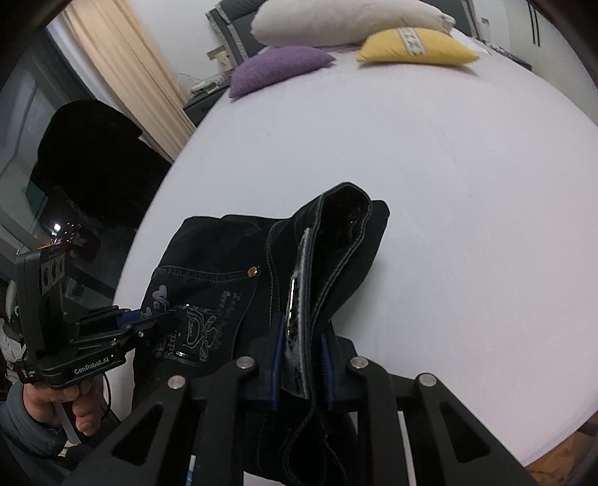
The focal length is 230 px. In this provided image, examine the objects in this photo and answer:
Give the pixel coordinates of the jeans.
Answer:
(232,269)

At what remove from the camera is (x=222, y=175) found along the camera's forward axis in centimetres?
42.3

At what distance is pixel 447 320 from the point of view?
17.6 cm

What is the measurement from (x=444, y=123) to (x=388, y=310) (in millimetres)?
357

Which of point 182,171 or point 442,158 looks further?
point 182,171

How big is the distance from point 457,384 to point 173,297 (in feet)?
0.979

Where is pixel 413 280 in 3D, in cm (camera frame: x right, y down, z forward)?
(11.2, 2.2, 20.8)

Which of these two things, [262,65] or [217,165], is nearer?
[217,165]

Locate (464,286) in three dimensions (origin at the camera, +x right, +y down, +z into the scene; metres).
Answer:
(0.162, 0.027, 0.185)

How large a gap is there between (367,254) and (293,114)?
0.481 meters

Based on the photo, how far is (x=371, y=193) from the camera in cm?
27.8

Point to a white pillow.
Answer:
[347, 18]

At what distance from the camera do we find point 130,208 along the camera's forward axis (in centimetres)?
89.4

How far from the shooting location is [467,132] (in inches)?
11.01

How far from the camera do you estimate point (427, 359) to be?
16.8cm

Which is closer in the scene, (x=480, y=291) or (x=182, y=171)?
(x=480, y=291)

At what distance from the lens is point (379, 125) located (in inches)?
13.70

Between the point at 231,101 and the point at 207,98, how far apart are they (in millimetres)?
919

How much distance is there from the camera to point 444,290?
19.1 cm
